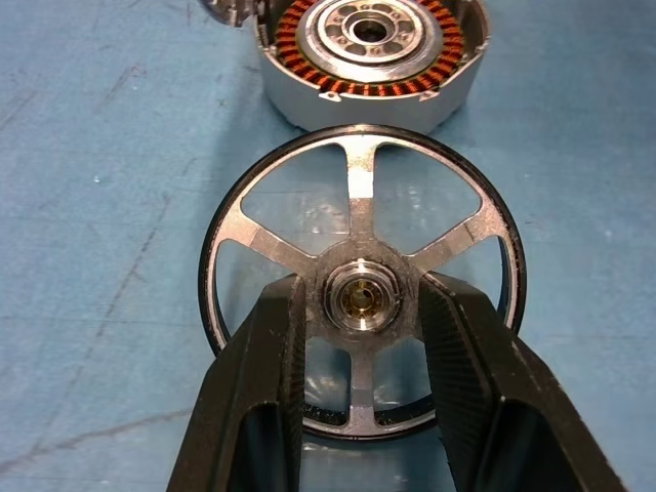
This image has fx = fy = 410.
Distance of the wheel at x=361, y=281 from camera < 70 mm? Write 1 for yes and 0 for no.
Answer:
0
Find the depth of the point at x=520, y=131.
Answer:
170 mm
What distance separates the point at x=361, y=275 from the camera?
Answer:
101 mm
